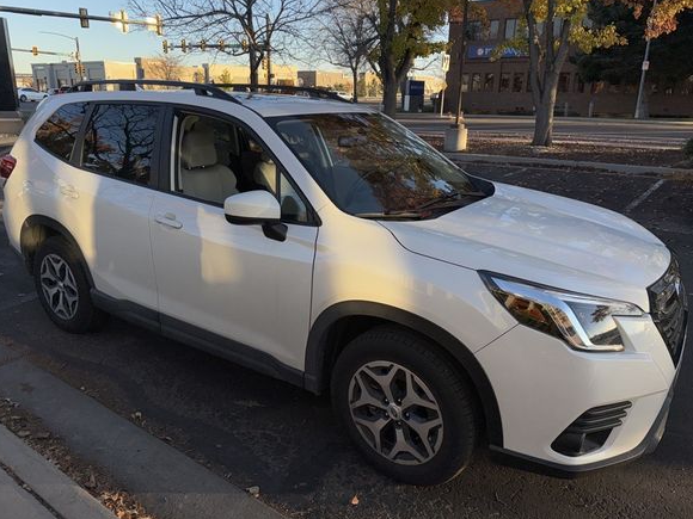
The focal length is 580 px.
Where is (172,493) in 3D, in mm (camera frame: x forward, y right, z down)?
(2612, -781, 1052)

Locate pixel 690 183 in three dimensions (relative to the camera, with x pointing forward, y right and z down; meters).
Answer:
(10.38, 6.08, -1.36)

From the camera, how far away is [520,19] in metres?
16.4

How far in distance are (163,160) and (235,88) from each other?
1.08 metres

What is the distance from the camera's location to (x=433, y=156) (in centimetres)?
378

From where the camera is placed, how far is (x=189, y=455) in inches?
115

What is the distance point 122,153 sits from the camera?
3643 millimetres

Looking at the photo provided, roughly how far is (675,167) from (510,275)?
11.6 meters

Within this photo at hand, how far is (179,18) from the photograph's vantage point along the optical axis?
52.1 ft

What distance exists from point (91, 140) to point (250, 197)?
1788 mm

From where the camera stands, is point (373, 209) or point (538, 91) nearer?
point (373, 209)

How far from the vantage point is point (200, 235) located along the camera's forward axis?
309 cm

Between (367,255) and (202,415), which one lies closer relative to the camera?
(367,255)

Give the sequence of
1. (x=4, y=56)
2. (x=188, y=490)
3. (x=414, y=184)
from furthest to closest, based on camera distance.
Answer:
(x=4, y=56)
(x=414, y=184)
(x=188, y=490)

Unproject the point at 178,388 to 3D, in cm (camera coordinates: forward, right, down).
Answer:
(357, -103, 79)

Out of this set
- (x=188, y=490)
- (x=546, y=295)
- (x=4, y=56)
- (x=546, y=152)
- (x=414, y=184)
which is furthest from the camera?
(x=4, y=56)

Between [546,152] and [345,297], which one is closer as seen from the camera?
[345,297]

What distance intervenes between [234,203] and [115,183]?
1269 millimetres

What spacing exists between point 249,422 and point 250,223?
1177 mm

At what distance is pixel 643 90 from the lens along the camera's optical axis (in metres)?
39.0

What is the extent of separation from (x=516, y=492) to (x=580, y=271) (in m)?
1.08

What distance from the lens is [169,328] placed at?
3.43m

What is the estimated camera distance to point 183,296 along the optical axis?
3.28m
